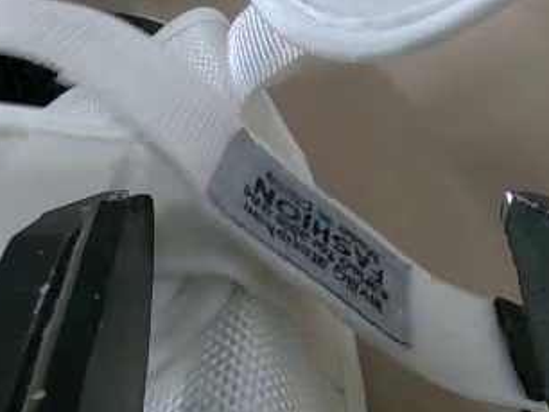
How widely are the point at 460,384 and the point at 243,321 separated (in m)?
0.032

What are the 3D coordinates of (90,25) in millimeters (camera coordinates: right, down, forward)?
(-27, -27, 101)

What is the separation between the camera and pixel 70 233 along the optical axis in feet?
0.254

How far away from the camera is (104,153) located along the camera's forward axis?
0.359 ft

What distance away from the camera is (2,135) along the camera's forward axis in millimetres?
109

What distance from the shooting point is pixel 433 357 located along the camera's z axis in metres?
0.100

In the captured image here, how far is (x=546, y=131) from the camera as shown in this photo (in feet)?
0.441

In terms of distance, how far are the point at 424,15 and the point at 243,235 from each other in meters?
0.042

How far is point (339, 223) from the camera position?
102 mm

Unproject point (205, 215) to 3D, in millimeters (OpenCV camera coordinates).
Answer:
(-10, 1, 101)

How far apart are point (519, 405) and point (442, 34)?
2.11 inches

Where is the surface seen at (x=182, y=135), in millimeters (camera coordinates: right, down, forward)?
(-13, -10, 97)

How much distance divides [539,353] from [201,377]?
0.046 m

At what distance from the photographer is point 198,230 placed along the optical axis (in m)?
0.103

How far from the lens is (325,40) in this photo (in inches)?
3.98

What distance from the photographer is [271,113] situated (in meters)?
0.129

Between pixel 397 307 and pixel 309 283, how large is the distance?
0.56 inches

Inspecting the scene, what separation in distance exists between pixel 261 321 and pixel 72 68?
0.149ft
